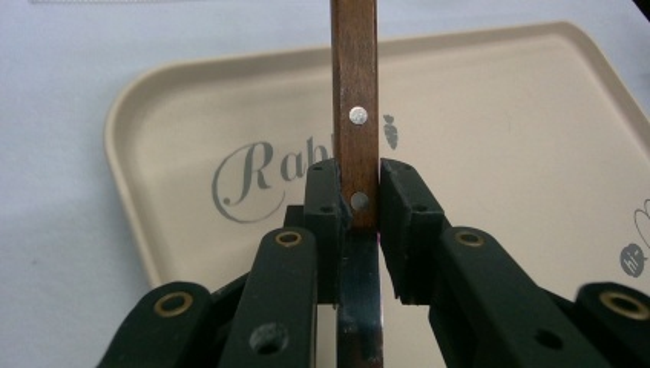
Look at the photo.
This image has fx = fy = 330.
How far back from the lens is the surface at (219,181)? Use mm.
130

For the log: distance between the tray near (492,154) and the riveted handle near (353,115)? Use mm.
139

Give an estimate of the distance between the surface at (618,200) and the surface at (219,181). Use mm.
274

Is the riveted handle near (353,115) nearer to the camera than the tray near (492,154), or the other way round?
riveted handle

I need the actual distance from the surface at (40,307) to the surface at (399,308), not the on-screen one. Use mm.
126

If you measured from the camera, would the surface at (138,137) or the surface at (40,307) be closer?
surface at (40,307)

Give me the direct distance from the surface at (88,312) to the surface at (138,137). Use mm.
61

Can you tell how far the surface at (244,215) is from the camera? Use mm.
129

